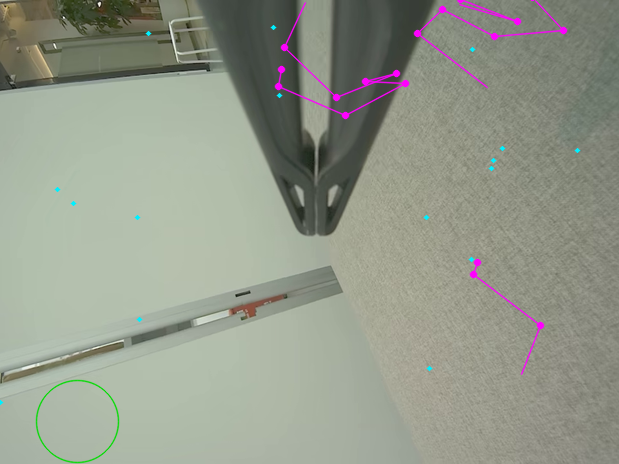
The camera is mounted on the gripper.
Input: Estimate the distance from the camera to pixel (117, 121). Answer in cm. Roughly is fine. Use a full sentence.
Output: From the viewpoint of this photo, pixel (117, 121) is 104 cm away.
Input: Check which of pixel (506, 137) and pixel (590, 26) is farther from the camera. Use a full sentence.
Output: Comparing pixel (506, 137) with pixel (590, 26), the object at greater depth is pixel (506, 137).
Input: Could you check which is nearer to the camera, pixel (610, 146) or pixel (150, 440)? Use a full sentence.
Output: Of pixel (610, 146) and pixel (150, 440), the camera is closer to pixel (610, 146).
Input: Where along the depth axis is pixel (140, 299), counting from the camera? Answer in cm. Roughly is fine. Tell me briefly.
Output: Pixel (140, 299) is at a depth of 72 cm.
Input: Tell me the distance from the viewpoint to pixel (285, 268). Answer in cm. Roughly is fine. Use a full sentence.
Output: As far as I can tell, pixel (285, 268) is 80 cm from the camera.
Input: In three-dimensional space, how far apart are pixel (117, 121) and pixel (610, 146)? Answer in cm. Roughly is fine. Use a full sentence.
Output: The real-world distance between pixel (117, 121) and pixel (610, 146) is approximately 123 cm.
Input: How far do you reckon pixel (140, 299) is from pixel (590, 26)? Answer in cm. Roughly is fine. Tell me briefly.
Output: As the crow flies, pixel (140, 299) to pixel (590, 26) is 81 cm.
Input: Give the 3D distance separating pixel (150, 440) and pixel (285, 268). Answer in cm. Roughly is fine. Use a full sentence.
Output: The actual distance between pixel (150, 440) and pixel (285, 268) is close to 44 cm.
